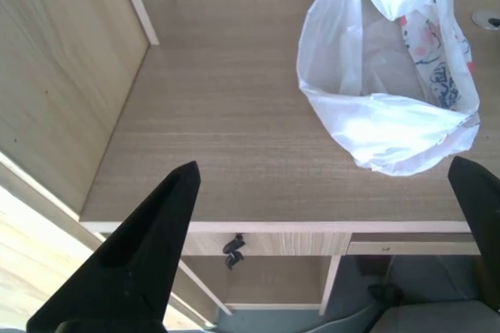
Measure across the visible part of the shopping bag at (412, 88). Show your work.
Physical size ≈ 21.4 cm
Edge pixels: (299, 88), (475, 88)
Apparent size = 475 - 299 = 176 px
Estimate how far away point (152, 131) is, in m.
0.429
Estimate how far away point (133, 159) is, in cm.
40.4
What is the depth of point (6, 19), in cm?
27.3
